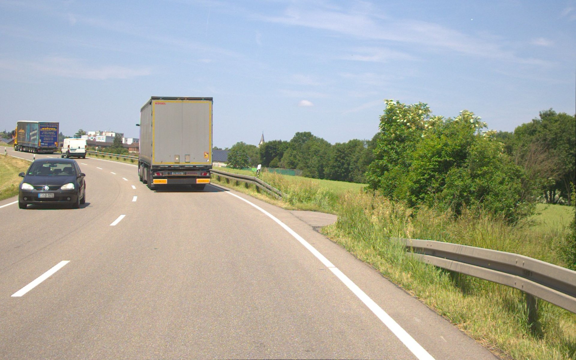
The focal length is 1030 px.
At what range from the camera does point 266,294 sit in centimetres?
1174

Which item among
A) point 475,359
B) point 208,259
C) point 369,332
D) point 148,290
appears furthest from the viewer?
point 208,259

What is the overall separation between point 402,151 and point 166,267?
71.9 feet

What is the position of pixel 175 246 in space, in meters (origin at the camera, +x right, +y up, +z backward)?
(-1.92, -1.20, -17.78)

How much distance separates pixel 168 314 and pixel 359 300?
223 centimetres

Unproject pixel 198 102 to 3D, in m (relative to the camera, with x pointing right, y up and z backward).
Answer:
(-3.60, 2.99, -42.04)

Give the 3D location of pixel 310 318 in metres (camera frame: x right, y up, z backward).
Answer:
(0.23, -1.36, -9.93)

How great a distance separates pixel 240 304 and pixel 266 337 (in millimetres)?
2034

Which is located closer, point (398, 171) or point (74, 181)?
point (74, 181)

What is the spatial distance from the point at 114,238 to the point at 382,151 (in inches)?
715

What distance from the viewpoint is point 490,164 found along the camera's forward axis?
1168 inches

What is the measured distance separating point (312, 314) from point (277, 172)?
94.4 ft

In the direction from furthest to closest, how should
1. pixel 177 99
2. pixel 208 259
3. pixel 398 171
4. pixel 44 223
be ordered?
pixel 177 99
pixel 398 171
pixel 44 223
pixel 208 259

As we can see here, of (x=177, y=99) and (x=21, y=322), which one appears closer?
(x=21, y=322)

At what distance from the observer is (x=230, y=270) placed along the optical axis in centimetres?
1414

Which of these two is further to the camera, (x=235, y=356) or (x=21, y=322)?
(x=21, y=322)

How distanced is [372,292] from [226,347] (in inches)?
142

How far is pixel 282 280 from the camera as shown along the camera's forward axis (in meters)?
12.9

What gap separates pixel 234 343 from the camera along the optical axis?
8646mm

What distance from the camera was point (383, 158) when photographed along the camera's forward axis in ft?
119

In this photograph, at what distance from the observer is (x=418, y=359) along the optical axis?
311 inches

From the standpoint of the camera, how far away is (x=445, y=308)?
1035cm

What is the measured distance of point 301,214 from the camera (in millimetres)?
26885
